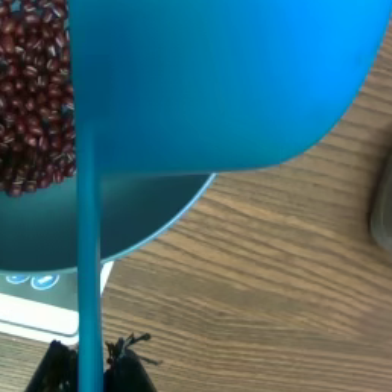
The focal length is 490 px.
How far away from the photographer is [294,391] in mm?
362

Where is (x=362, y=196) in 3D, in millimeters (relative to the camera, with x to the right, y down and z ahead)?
(110, 0, 361)

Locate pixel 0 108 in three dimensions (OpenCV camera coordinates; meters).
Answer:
(-0.090, -0.040, 0.215)

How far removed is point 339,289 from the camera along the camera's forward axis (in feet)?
1.196

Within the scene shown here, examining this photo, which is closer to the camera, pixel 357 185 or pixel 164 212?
pixel 164 212

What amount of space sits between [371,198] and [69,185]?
22.2 centimetres

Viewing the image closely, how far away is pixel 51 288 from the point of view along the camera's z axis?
26.6 centimetres

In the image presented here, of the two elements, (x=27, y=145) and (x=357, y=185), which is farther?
(x=357, y=185)

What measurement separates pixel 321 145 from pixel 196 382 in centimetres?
17.7

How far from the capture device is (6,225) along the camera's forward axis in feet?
0.682

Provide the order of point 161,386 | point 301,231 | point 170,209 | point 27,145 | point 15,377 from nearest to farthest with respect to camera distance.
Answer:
1. point 170,209
2. point 27,145
3. point 15,377
4. point 161,386
5. point 301,231

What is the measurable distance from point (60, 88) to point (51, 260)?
0.087 m

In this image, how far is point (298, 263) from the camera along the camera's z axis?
0.349 m

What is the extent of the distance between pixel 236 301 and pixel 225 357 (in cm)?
3.9

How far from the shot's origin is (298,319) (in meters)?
0.355

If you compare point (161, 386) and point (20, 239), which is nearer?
point (20, 239)

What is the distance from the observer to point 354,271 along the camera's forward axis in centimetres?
36.7

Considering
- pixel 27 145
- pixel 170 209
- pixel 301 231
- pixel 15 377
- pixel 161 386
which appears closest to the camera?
pixel 170 209

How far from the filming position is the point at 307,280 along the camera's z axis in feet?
1.160

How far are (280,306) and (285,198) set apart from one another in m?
0.073

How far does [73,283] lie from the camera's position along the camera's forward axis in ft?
0.887

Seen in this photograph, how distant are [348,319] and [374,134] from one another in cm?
13.0

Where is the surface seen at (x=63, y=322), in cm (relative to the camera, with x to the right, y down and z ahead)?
(-7.6, 7.3, 27.4)
